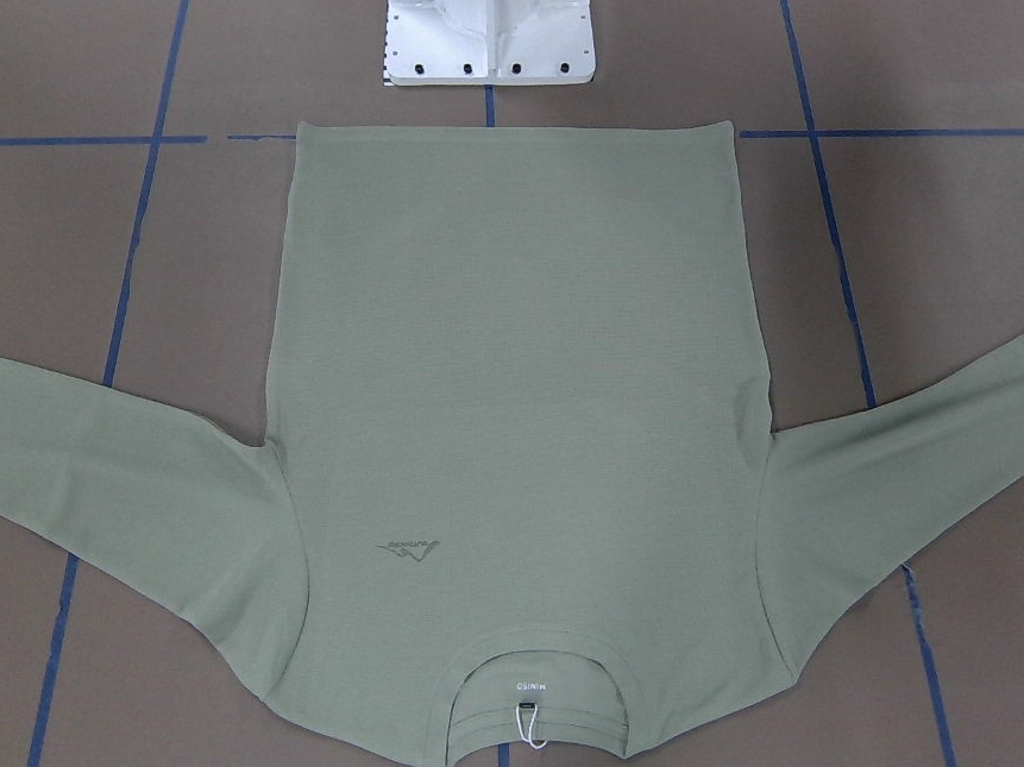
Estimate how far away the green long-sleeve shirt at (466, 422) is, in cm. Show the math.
Edge pixels: (339, 720), (593, 123)
Real size ≈ 70.8 cm
Size in the image = √((593 - 339)² + (720 - 123)²) = 649 px
Focal length ≈ 820 px
Depth = focal length · real size / size in the image = 820 · 70.8 / 649 = 89.5 cm
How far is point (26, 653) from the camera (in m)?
0.738
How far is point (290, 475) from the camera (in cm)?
80.8
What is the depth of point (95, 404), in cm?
83.5
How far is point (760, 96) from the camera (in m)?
1.048
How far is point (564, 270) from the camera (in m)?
0.913
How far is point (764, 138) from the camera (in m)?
1.017
